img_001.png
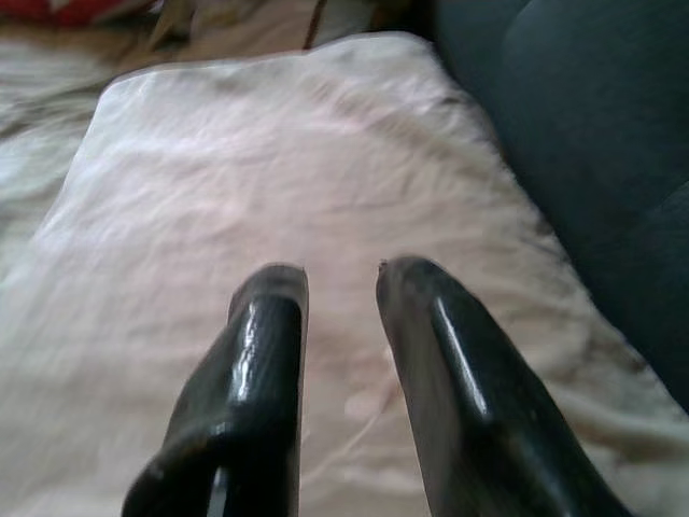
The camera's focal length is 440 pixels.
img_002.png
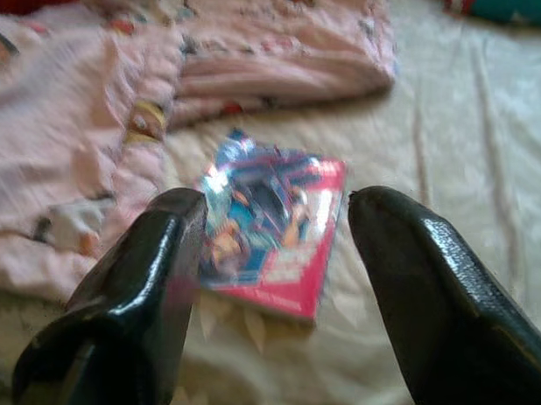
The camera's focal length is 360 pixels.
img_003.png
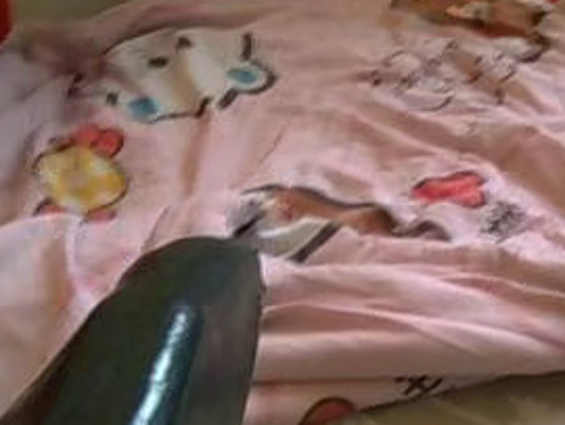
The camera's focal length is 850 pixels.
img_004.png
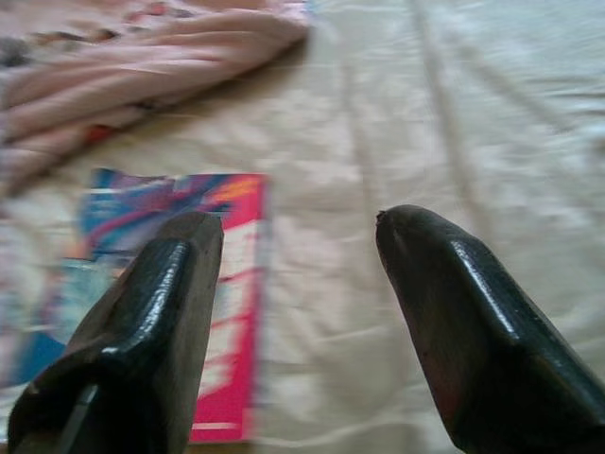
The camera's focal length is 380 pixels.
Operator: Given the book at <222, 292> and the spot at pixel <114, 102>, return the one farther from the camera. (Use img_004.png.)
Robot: The spot at pixel <114, 102>
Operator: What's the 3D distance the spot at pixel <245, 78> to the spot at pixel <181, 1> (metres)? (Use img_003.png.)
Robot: About 0.160 m
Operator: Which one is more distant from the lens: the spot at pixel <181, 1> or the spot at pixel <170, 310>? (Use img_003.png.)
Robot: The spot at pixel <181, 1>
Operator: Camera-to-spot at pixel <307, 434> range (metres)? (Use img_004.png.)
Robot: About 0.217 m
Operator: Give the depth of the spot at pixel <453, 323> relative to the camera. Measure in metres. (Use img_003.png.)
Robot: About 0.488 m
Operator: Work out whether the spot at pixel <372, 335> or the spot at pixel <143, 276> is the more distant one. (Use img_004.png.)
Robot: The spot at pixel <372, 335>
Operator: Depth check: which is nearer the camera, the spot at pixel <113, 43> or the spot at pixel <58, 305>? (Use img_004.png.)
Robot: The spot at pixel <58, 305>
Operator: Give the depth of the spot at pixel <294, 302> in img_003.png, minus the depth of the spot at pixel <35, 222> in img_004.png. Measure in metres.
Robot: 0.187 m
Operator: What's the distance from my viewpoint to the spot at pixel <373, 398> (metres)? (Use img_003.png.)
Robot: About 0.482 m
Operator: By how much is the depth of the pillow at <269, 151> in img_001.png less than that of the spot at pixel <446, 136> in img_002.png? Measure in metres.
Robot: 0.187 m
